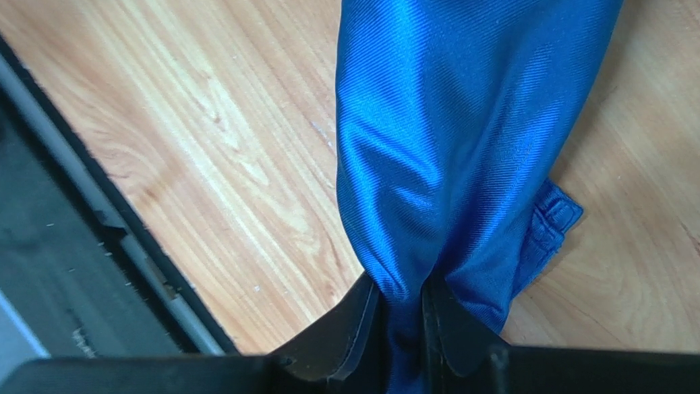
Question: How far apart are the jaw tips and the cloth @ column 469, row 59? In centimetres, please. A rough figure will do. Format: JSON
Answer: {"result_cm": 8}

